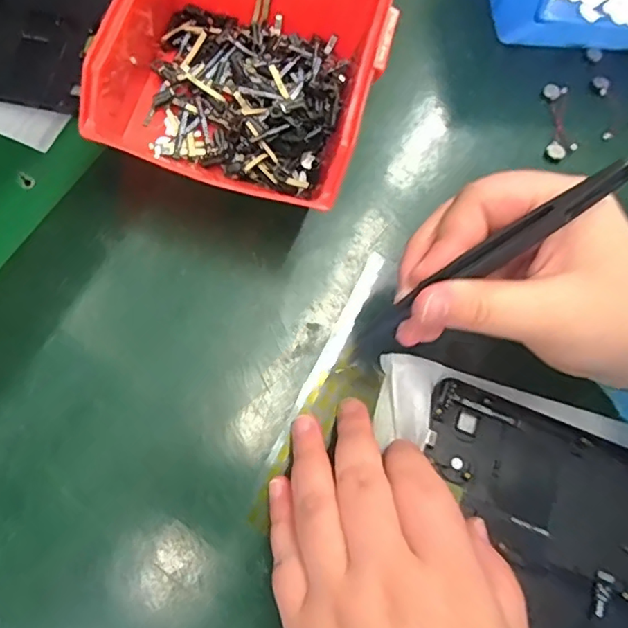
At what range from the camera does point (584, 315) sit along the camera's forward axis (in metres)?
0.210

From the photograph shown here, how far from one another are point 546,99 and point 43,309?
0.314m

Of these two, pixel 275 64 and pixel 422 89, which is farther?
pixel 422 89

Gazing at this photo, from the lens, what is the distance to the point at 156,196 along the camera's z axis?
270 mm

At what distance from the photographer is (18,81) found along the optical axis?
28.9 cm

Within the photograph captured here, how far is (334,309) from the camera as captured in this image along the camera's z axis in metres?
0.273

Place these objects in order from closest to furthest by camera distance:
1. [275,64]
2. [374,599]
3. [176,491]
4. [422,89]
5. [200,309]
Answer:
[374,599] → [176,491] → [200,309] → [275,64] → [422,89]

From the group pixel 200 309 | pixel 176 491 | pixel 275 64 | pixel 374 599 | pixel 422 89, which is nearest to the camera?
pixel 374 599

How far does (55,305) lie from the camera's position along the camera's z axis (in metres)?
0.233

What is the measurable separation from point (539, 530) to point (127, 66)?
0.304 metres

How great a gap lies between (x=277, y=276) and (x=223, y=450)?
9.0 centimetres

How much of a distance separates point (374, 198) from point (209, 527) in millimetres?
189

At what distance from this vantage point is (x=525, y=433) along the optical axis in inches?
10.53

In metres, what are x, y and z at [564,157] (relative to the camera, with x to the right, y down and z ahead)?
(0.138, -0.089, 0.336)

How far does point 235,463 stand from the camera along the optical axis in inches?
9.29

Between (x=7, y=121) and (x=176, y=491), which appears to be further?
(x=7, y=121)

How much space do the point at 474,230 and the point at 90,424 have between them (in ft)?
0.587

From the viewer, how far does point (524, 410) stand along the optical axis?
27.0 cm

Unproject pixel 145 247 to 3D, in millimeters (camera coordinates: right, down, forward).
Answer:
(-86, -33, 259)

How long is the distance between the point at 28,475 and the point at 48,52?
0.245 m

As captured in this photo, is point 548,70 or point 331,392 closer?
point 331,392

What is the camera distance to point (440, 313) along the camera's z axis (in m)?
0.214

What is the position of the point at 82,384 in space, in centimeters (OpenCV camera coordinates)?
(-10.5, 3.2, 22.6)
